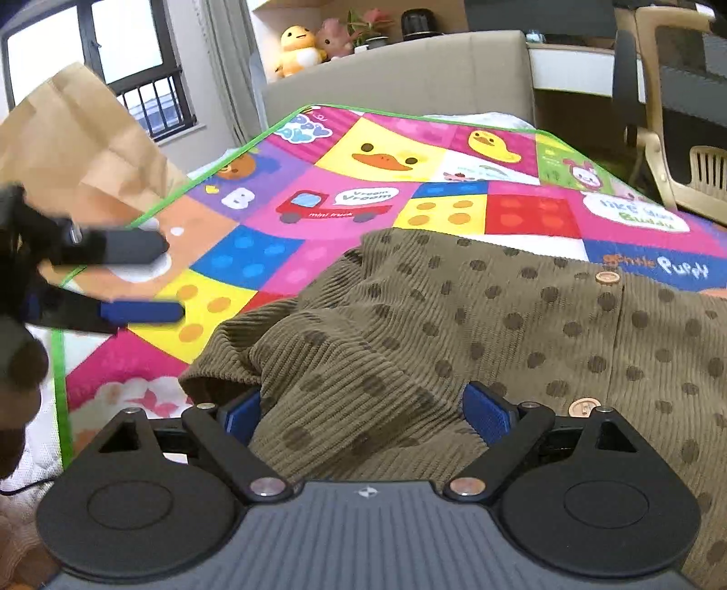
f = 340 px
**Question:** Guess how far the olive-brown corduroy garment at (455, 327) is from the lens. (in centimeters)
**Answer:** 17.2

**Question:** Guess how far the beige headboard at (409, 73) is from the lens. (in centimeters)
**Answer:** 103.2

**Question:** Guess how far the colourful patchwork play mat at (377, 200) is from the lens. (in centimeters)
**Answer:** 42.9

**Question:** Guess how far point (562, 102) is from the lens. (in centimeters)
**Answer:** 96.0

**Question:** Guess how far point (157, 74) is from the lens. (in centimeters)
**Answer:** 174.2

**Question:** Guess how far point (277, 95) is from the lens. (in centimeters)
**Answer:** 146.2

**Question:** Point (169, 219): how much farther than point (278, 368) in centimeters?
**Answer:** 20.2

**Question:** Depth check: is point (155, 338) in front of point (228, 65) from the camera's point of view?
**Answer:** yes

